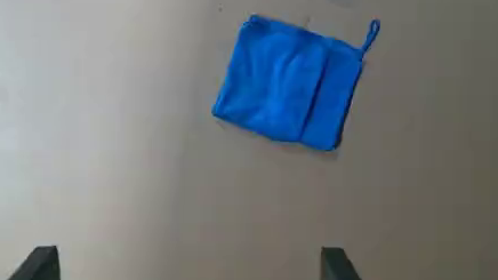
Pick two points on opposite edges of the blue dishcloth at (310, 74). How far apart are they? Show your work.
Real size ~ 16.9 cm
Opposite edges: (235, 47), (353, 90)
Size in the image = sqrt((353 - 235)**2 + (90 - 47)**2) = 126 px
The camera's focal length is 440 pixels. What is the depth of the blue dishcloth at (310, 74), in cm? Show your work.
Depth = focal length * real size / size in the image = 440 * 16.9 / 126 = 59.0 cm
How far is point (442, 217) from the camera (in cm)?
61.0
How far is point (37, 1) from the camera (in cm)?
60.6
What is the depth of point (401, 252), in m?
0.616
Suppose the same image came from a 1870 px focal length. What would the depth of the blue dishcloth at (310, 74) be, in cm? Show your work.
Depth = focal length * real size / size in the image = 1870 * 16.9 / 126 = 250.8 cm
